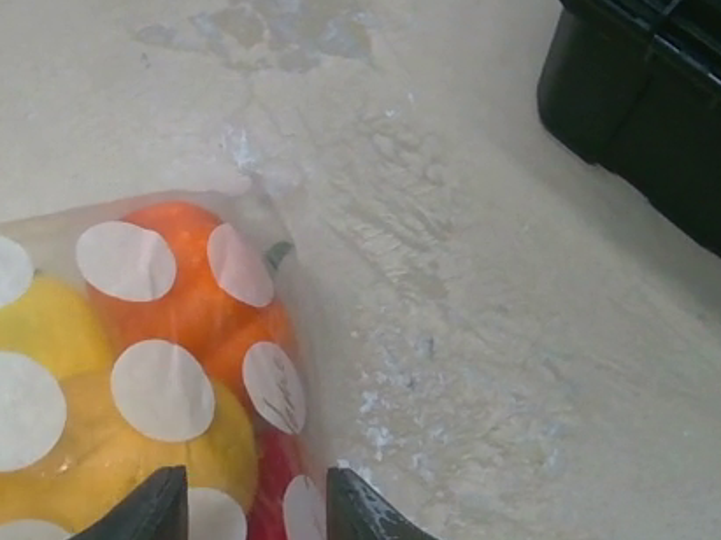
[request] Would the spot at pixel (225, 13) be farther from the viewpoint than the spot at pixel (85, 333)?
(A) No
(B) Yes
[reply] (B) Yes
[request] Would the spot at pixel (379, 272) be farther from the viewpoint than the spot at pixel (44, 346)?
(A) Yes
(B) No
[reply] (A) Yes
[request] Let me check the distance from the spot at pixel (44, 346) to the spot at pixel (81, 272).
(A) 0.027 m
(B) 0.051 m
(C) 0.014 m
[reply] (A) 0.027 m
